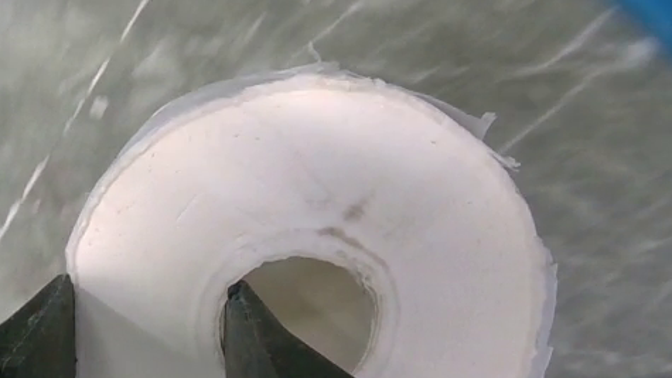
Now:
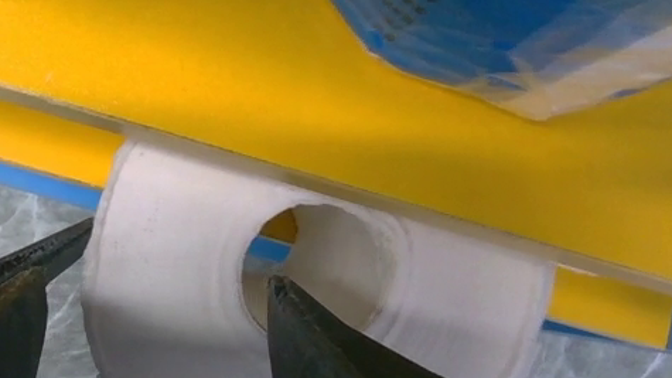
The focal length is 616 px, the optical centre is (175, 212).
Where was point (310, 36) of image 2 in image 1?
out of view
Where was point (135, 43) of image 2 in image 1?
out of view
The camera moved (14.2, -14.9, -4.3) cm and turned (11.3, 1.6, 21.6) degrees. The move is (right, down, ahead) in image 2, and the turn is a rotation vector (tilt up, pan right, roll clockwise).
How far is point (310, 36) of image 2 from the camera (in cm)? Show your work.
In image 1: out of view, so can't triangulate
Estimated depth ~ 11.6 cm
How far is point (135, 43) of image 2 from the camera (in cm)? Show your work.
In image 1: out of view, so can't triangulate
Estimated depth ~ 11.4 cm
